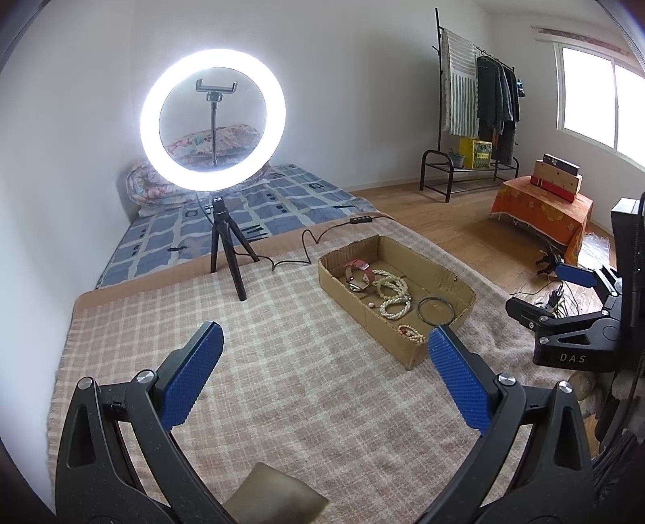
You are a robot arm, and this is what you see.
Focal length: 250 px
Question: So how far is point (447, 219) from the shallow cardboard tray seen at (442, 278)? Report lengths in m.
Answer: The distance is about 1.295 metres.

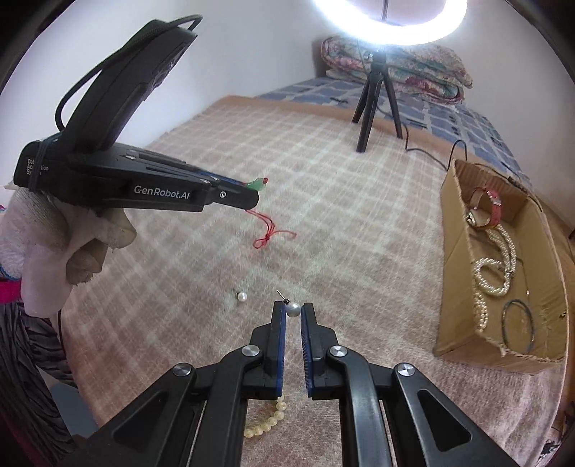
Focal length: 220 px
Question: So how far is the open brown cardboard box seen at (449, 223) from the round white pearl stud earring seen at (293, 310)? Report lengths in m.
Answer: The distance is about 0.212 metres.

